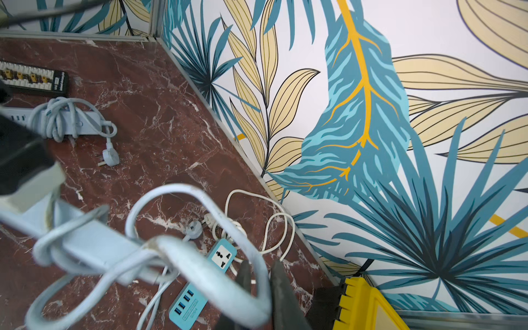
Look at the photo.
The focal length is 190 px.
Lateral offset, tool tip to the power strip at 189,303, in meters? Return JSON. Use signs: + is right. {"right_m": -0.135}
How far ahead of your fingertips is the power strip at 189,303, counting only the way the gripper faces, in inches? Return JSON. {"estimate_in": 5.5}
